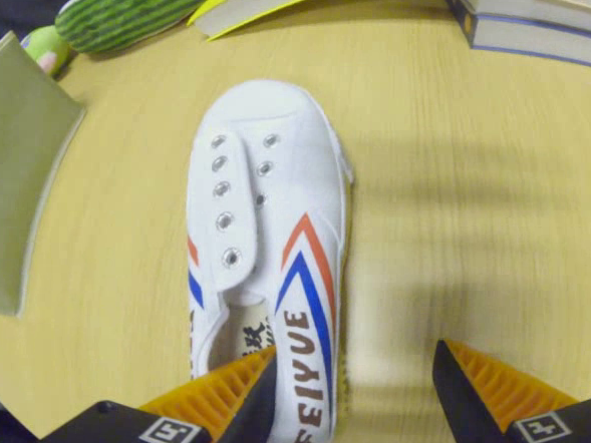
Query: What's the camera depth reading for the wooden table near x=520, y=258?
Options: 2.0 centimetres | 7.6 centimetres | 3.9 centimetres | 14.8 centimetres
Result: 14.8 centimetres
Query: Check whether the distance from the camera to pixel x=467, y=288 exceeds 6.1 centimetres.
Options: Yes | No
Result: Yes
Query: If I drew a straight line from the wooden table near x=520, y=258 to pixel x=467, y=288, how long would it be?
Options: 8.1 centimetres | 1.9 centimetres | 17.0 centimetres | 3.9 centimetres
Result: 3.9 centimetres
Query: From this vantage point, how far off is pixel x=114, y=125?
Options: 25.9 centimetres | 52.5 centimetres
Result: 25.9 centimetres
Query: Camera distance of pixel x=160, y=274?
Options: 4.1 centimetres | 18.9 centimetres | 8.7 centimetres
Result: 18.9 centimetres
